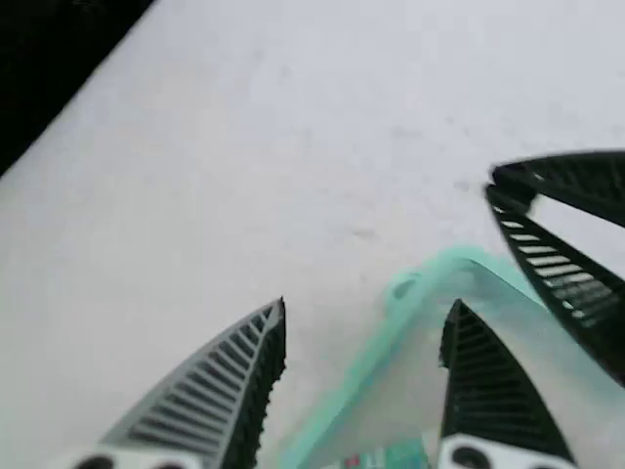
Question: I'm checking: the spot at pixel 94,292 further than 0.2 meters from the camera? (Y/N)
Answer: Y.

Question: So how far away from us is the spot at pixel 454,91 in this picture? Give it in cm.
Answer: 33

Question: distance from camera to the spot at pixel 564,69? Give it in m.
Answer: 0.32

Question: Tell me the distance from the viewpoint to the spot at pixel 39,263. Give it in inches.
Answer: 15

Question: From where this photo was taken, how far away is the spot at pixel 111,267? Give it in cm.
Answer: 35

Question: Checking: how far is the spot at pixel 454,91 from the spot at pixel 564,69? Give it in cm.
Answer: 8

